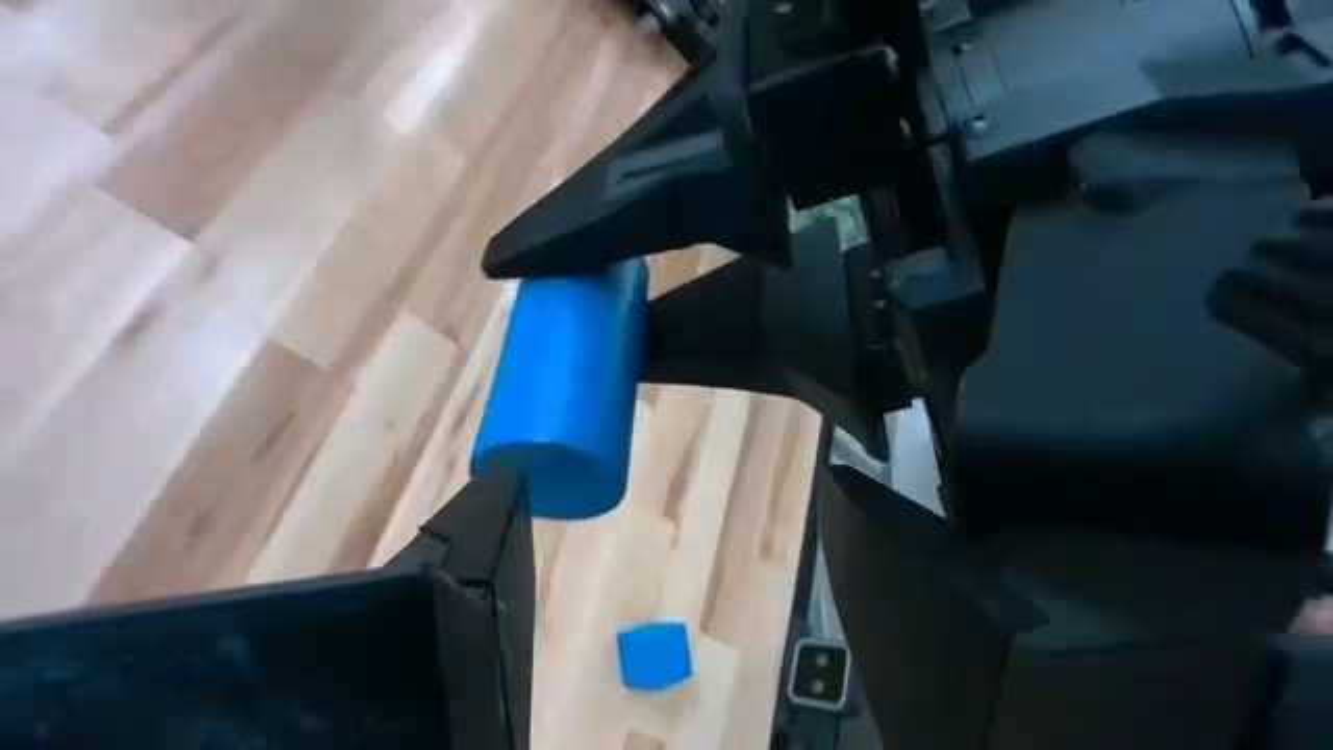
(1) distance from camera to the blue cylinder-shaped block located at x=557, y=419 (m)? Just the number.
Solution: 0.124
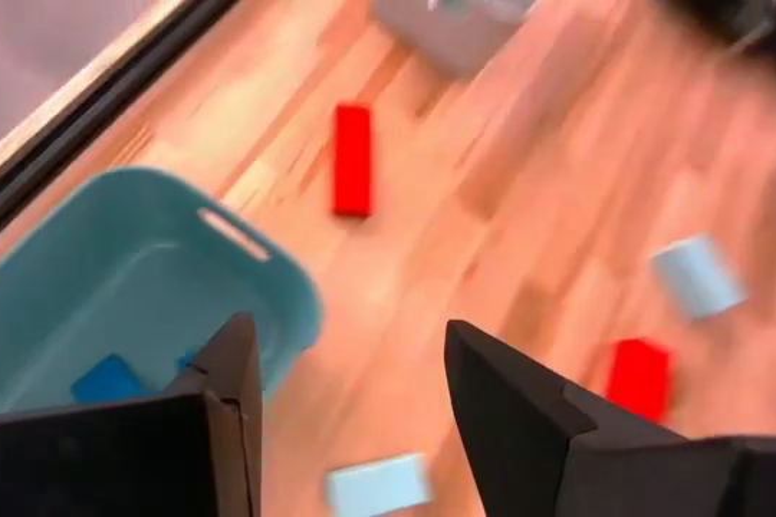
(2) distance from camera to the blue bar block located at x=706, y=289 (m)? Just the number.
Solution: 0.371
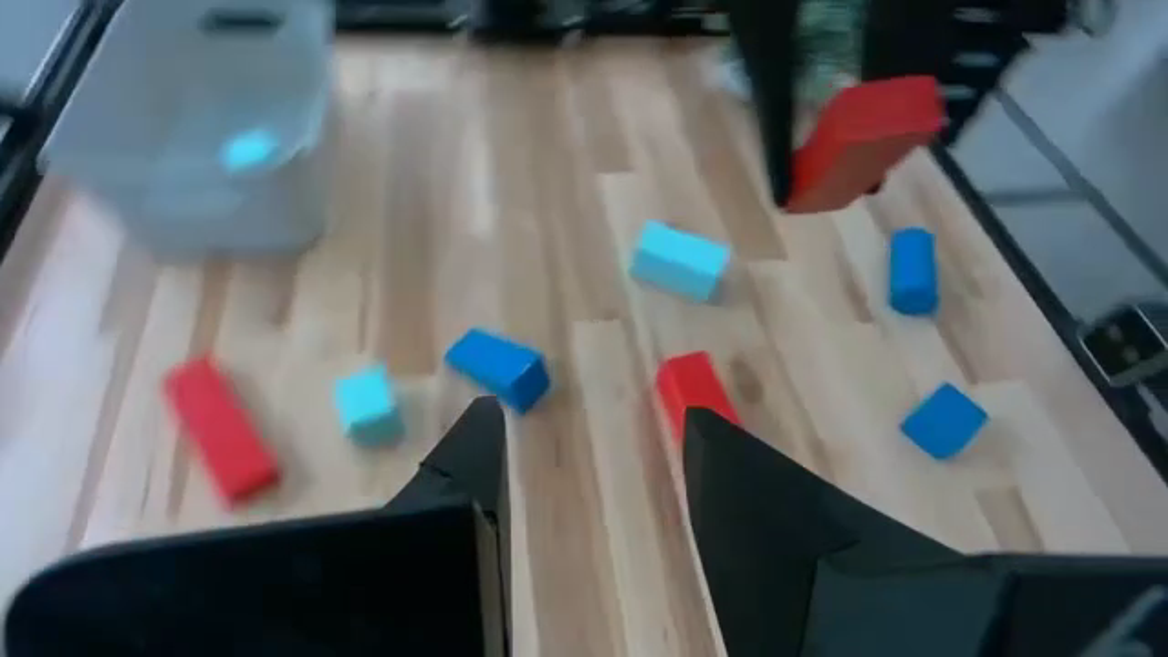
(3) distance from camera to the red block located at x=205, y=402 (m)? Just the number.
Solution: 0.330
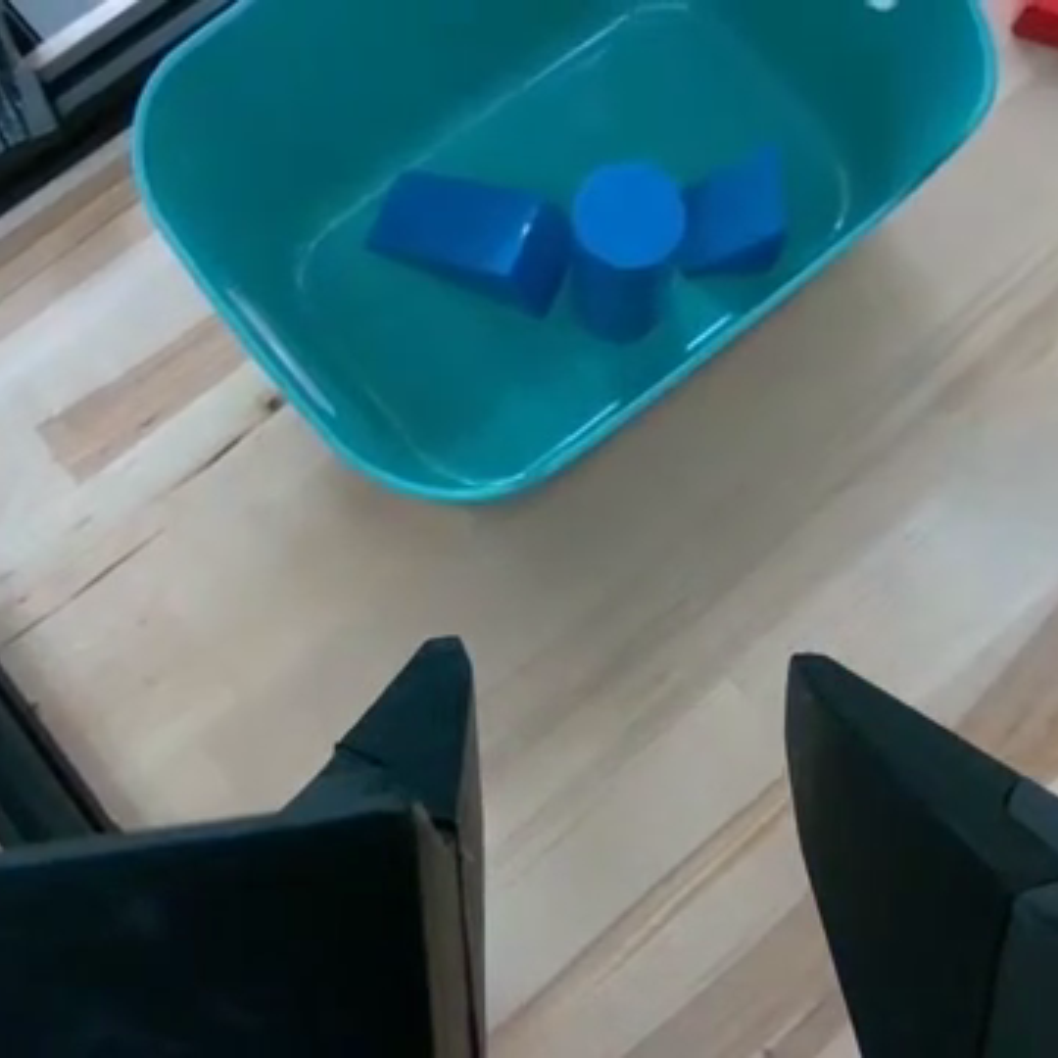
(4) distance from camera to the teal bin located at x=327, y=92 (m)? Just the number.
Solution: 0.282
